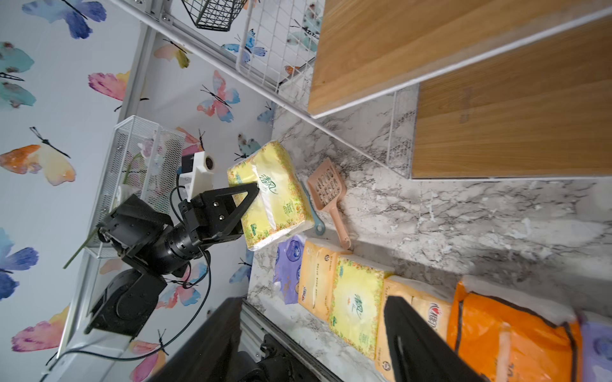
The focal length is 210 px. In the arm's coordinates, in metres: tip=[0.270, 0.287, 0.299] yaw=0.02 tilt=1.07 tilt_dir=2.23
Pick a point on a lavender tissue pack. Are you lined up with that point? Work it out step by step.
Lavender tissue pack: at (290, 251)
Spot straight below the gripper: (458, 284)
Error right in the image ≈ -0.329 m
Error up in the image ≈ 0.046 m
Image right, in the arm's axes = (cos(yaw), sin(yaw)) = (cos(0.02), sin(0.02)) = (1.000, 0.020)
Image up, in the arm's axes = (-sin(yaw), cos(yaw)) = (-0.020, 1.000)
Move = error right · image right + error up · image up = -0.329 · (1.000, 0.020) + 0.046 · (-0.020, 1.000) = (-0.330, 0.039) m
Goal = tip + move = (0.270, 0.287) + (-0.330, 0.039) = (-0.060, 0.326) m
Length of the move = √((-0.330)² + 0.039²) = 0.332 m
Lined up (within 0.02 m)? 0.332 ≥ 0.02, so no
